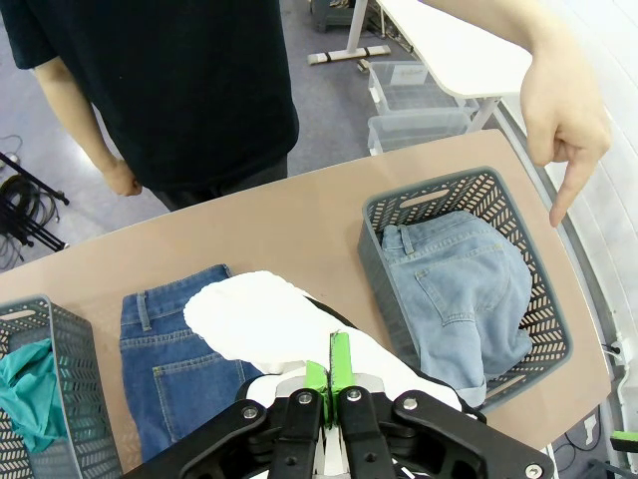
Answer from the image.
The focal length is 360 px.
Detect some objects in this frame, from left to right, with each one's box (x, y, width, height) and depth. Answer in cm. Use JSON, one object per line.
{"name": "gray plastic basket", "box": [0, 296, 123, 183], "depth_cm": 35.1}
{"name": "dark blue jeans", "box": [120, 265, 141, 197], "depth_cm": 44.8}
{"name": "white table", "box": [330, 0, 201, 132], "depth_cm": 75.6}
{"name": "gray plastic basket", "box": [359, 167, 212, 244], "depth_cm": 51.8}
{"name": "clear plastic bin", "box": [368, 110, 103, 46], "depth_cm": 157.7}
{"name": "clear plastic bin", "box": [369, 62, 109, 53], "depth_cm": 173.3}
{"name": "light blue jeans", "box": [383, 212, 148, 194], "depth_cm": 40.0}

